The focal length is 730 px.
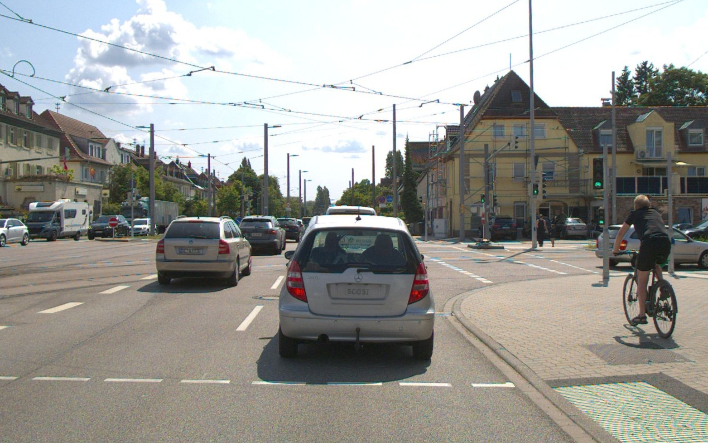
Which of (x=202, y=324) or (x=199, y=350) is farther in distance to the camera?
(x=202, y=324)

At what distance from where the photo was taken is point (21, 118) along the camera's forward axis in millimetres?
70175

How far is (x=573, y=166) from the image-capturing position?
187 feet

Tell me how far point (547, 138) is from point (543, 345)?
50.3m

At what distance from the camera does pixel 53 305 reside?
1241 cm

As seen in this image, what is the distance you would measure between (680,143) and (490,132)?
15.1 meters

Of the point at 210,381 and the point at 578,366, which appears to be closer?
the point at 210,381

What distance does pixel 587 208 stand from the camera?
185 ft

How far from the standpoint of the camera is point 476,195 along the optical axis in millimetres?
56994

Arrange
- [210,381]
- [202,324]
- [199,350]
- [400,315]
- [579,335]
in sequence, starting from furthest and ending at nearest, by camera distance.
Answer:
[202,324], [579,335], [199,350], [400,315], [210,381]

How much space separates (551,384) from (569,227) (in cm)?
4581

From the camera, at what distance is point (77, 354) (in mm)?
8287

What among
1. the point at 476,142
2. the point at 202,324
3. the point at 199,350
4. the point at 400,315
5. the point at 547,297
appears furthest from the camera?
the point at 476,142

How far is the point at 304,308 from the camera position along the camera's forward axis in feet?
24.8

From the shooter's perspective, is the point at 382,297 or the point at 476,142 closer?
the point at 382,297

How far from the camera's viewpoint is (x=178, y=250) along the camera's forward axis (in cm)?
1504

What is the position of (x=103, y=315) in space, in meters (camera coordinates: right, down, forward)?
(-3.85, 1.38, 11.30)

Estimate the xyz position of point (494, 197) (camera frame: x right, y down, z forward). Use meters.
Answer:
(11.00, -1.74, 57.02)

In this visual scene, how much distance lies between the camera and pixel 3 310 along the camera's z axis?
1170cm

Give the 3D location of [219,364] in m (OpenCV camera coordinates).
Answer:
(-1.43, 1.44, 7.81)

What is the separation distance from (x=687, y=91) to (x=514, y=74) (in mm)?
26760

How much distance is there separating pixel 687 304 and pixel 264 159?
52235mm

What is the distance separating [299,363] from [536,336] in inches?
138
